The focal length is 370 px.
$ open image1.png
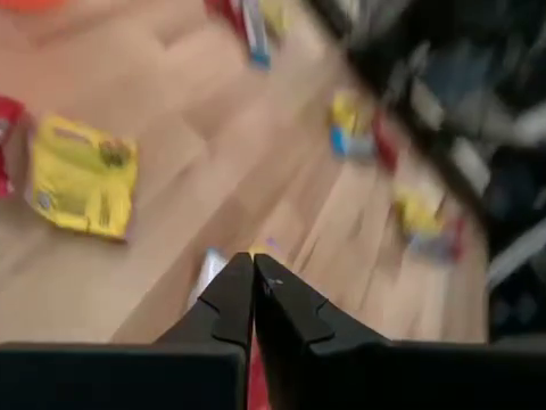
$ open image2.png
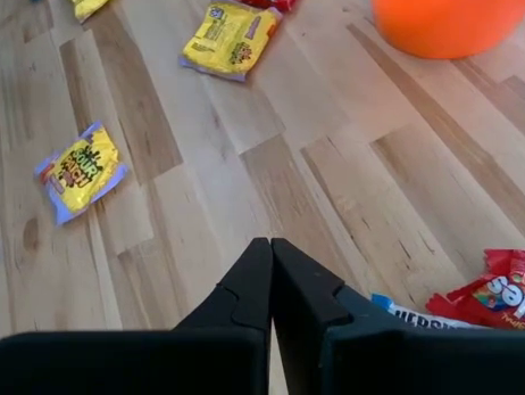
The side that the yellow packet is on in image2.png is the left.
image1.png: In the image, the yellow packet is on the left.
